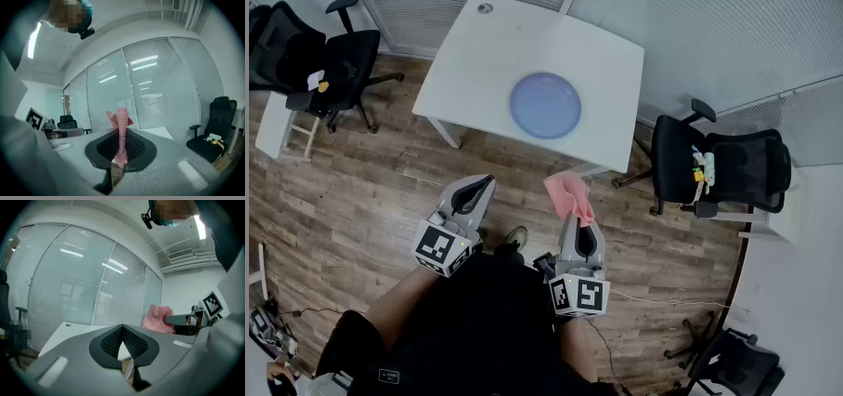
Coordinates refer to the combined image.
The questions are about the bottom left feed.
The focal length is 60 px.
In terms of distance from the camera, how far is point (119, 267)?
3.397ft

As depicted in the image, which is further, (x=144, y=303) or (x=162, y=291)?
(x=162, y=291)

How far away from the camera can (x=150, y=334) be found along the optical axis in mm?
65

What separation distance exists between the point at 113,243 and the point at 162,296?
2343 millimetres

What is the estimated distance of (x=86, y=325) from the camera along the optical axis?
2.170ft

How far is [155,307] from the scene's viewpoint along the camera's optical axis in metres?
0.186

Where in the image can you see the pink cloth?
[158, 319]

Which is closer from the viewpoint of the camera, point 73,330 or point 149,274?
point 73,330

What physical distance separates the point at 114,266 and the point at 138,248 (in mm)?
1173

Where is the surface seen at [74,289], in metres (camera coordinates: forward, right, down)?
(0.636, -0.637, -0.106)

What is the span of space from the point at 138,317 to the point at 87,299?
3.577ft

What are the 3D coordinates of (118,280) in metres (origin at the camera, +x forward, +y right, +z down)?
(1.011, -0.085, -0.301)

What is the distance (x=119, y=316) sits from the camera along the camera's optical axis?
1004mm

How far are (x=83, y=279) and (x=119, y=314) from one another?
2.670 feet

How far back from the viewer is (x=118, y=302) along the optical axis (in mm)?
1006

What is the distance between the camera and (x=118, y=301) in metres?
1.006

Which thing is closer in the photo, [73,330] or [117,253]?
[73,330]

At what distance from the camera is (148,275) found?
1537 millimetres
